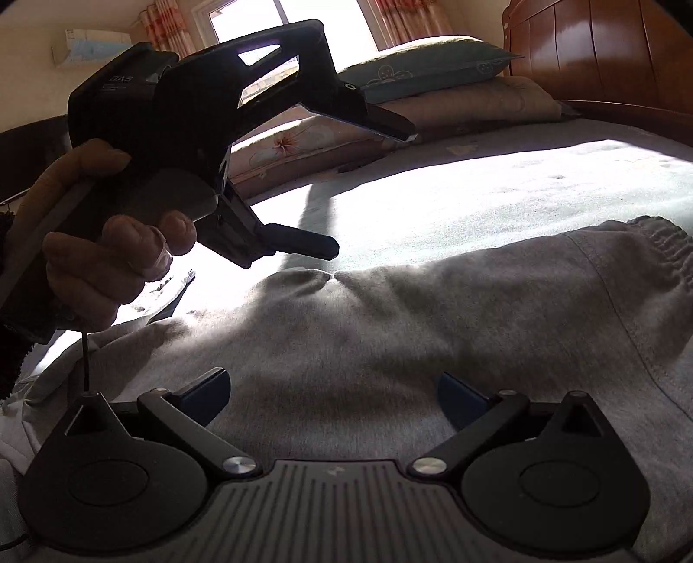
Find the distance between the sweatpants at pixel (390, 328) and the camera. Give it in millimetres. 188 millimetres.
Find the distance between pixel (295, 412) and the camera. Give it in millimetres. 163 millimetres.
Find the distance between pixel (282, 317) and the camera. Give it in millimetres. 243 millimetres.
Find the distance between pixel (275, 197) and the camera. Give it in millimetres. 794 millimetres.
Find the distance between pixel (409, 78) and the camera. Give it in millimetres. 763 millimetres.
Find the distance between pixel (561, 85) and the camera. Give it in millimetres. 731 millimetres.
